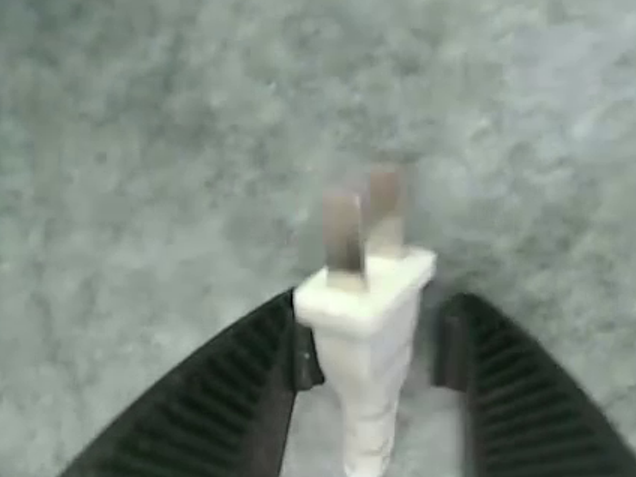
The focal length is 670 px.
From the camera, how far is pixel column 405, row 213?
about 0.108 metres
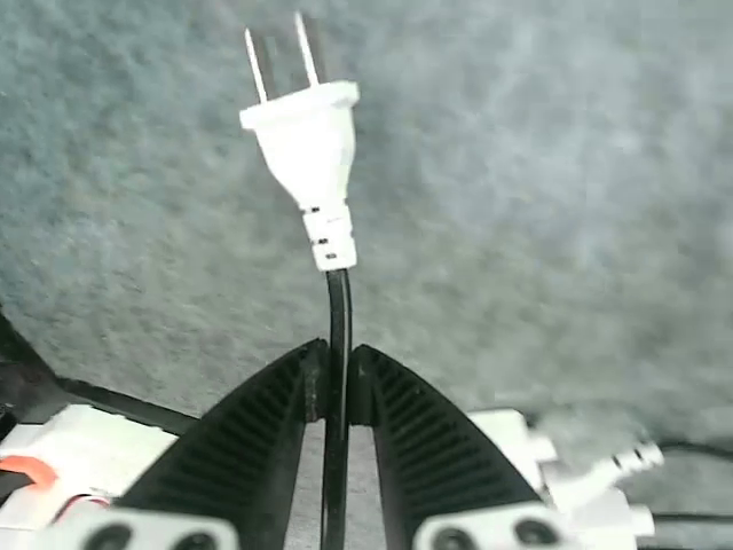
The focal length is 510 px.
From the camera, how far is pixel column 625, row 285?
about 0.139 metres
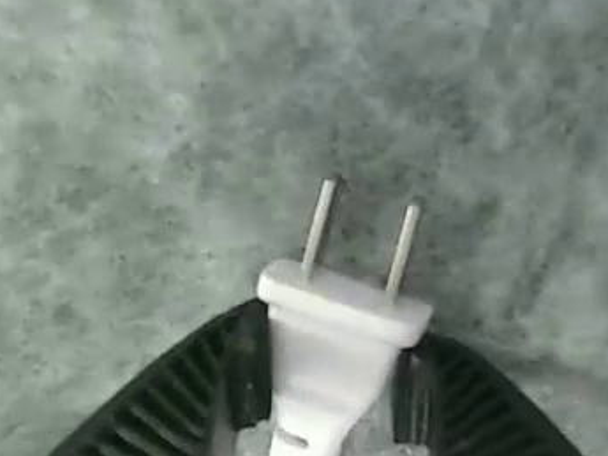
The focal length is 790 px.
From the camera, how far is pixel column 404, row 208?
about 0.105 metres
